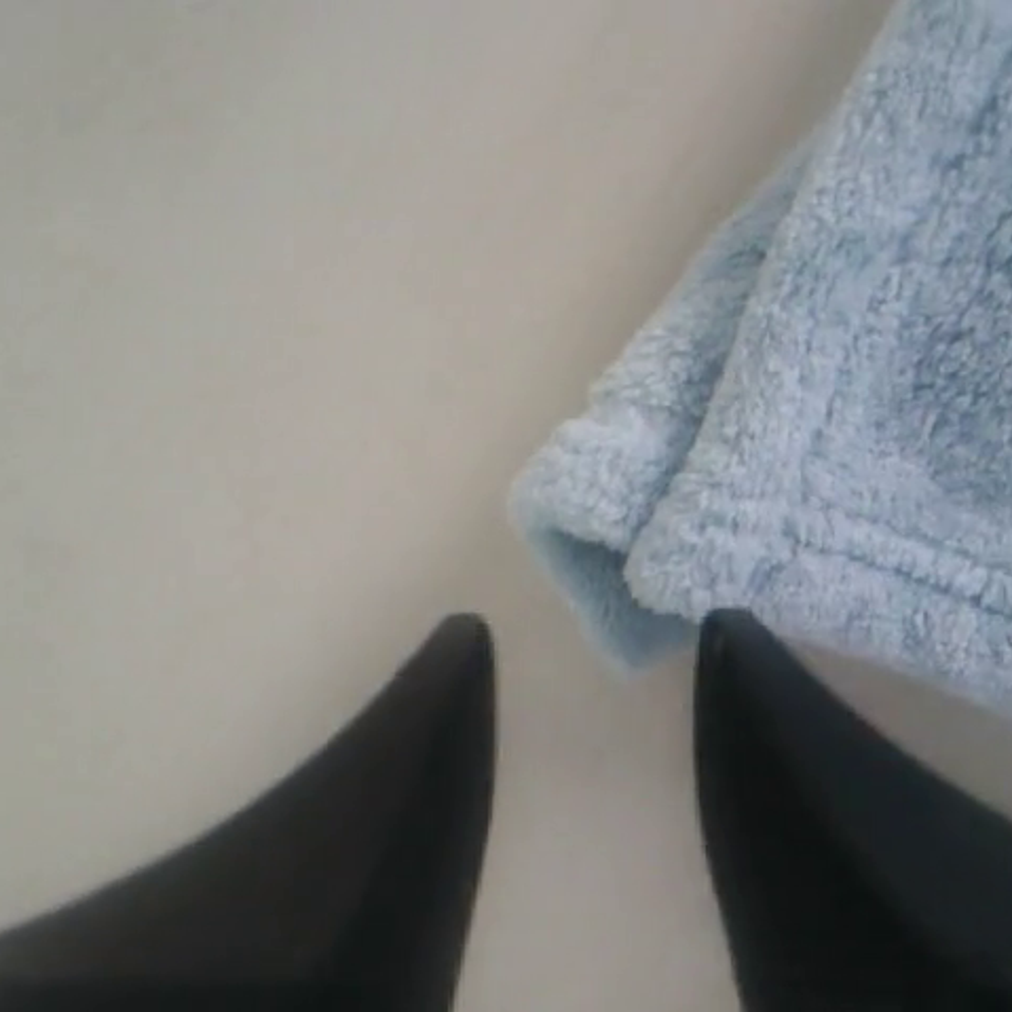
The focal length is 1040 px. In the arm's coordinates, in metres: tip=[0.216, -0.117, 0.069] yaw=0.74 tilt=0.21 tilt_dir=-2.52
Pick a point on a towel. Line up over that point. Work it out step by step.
Towel: at (939, 421)
Where the gripper would land: (658, 592)
Error right in the image ≈ 0.039 m
Error up in the image ≈ 0.024 m
Image right, in the arm's axes = (cos(yaw), sin(yaw)) = (cos(0.74), sin(0.74)) = (0.738, 0.674)
Image up, in the arm's axes = (-sin(yaw), cos(yaw)) = (-0.674, 0.738)
Move = error right × image right + error up × image up = 0.039 × (0.738, 0.674) + 0.024 × (-0.674, 0.738) = (0.013, 0.044) m
New position = tip + move = (0.216, -0.117) + (0.013, 0.044) = (0.229, -0.073) m
Distance to move = √(0.013² + 0.044²) = 0.046 m
Lined up to begin with (within 0.02 m)? 0.046 ≥ 0.02, so no
